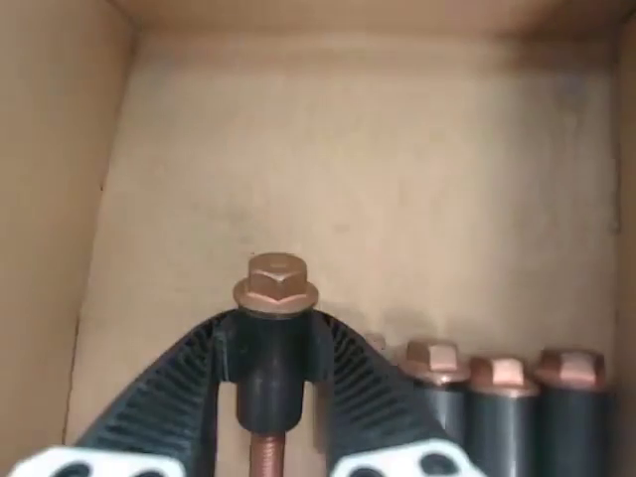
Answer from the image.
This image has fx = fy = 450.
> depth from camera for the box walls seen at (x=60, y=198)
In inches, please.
6 in
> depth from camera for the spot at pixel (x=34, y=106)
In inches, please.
5 in
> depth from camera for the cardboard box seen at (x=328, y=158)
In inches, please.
7 in
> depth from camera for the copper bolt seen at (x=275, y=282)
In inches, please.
4 in
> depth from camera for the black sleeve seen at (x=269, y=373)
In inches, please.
5 in
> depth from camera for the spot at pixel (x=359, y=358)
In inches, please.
4 in
